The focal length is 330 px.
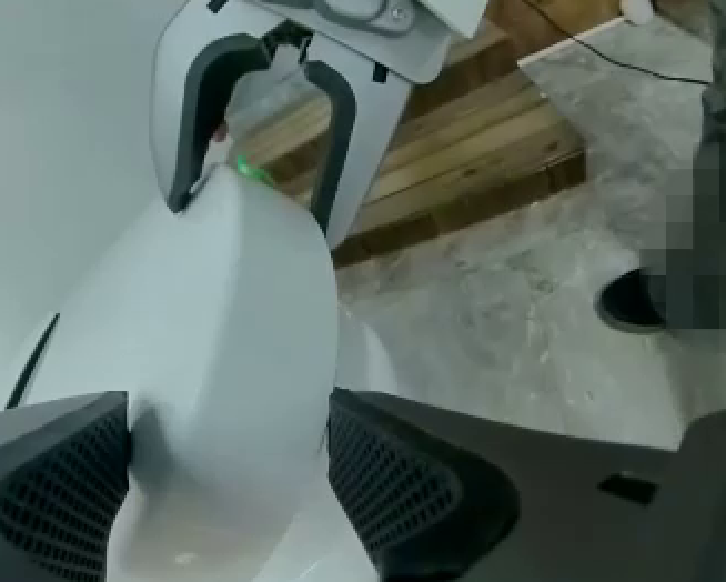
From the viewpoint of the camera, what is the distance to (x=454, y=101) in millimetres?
860

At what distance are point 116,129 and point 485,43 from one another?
1062 mm

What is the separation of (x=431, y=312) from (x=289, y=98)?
95.1 centimetres

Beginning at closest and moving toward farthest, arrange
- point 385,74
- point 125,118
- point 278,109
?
point 385,74, point 125,118, point 278,109

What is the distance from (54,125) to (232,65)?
0.854 metres

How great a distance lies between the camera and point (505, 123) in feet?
2.460

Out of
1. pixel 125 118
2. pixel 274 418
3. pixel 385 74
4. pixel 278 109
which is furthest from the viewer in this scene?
pixel 278 109

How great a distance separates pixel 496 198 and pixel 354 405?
2.377 feet

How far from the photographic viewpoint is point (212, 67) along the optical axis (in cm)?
11.4

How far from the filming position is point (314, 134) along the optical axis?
0.951 m

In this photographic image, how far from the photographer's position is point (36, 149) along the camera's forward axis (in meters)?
0.484

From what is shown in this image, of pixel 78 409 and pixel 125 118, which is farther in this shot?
pixel 125 118

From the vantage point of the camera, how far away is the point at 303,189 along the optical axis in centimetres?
100.2

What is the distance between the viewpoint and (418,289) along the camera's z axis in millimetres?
779

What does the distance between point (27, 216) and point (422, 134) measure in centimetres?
99.6

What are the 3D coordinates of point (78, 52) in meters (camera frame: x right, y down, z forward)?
(-0.804, -0.708, 0.591)

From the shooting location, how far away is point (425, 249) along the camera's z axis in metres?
0.820

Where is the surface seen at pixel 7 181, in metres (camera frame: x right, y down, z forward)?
(-0.733, -0.207, 0.420)

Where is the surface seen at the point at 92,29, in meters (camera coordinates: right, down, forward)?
(-0.827, -0.849, 0.637)

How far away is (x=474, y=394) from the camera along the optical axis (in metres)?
0.634

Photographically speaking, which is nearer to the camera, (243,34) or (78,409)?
(78,409)
